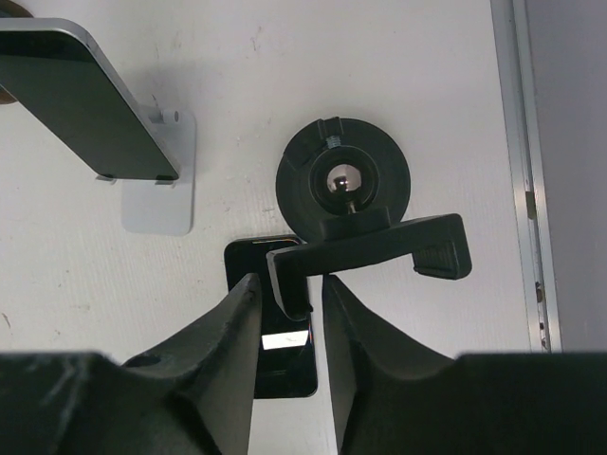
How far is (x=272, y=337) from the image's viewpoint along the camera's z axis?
367mm

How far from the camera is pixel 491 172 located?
34.2cm

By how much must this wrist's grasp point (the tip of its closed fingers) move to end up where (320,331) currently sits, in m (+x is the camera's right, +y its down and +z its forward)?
(0.019, 0.073, 0.214)

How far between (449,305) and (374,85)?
0.650 ft

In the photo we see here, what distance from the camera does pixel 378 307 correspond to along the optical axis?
360mm

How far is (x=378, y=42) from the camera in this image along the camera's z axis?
34.2 cm

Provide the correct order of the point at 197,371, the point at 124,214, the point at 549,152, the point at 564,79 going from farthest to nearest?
1. the point at 124,214
2. the point at 549,152
3. the point at 564,79
4. the point at 197,371

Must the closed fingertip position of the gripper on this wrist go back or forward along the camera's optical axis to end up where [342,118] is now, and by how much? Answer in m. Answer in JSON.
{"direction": "forward", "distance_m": 0.189}

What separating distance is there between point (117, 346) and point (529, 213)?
39.4 centimetres

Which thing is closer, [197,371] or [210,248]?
[197,371]

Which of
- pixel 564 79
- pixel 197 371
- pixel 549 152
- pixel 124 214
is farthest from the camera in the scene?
pixel 124 214

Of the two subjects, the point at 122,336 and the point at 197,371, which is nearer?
the point at 197,371

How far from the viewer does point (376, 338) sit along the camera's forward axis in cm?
8.5

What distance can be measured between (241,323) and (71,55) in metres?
0.180

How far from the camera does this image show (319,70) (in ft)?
1.142

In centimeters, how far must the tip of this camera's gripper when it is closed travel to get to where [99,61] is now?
15.3

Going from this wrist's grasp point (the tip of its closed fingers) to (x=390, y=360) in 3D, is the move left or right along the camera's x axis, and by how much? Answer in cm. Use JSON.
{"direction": "right", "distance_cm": 1.9}

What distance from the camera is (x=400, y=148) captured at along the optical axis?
1.138 ft

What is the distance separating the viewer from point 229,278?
0.367m

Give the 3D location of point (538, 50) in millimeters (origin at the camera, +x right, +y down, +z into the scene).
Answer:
(191, -144, 335)

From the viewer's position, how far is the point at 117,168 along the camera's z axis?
30.4 centimetres

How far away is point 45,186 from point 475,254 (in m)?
0.396

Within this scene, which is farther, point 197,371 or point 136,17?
point 136,17

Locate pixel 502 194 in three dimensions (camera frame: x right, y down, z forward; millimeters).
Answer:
(165, -27, 343)

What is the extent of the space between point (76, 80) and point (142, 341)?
25.6 centimetres

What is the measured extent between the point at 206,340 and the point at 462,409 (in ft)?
0.199

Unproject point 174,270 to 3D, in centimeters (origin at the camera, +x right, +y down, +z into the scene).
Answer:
(-12.0, 4.0, 37.6)
